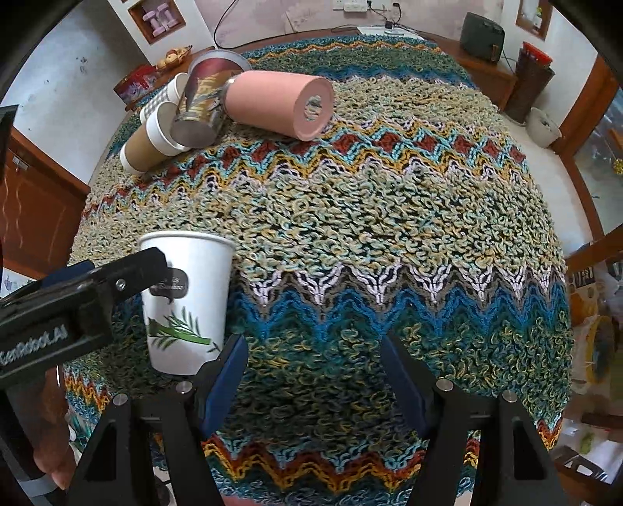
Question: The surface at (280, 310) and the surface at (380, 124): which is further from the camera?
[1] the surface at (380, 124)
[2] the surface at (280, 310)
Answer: 1

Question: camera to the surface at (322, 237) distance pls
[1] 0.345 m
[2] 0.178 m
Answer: 2

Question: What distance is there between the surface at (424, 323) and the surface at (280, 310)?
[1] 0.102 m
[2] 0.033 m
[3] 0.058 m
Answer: 1

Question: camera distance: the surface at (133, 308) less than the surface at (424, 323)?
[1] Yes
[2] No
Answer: 2

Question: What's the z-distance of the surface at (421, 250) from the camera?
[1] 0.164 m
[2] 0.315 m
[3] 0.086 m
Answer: 1

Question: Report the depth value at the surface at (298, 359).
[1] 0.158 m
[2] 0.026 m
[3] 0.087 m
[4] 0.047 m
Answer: 1

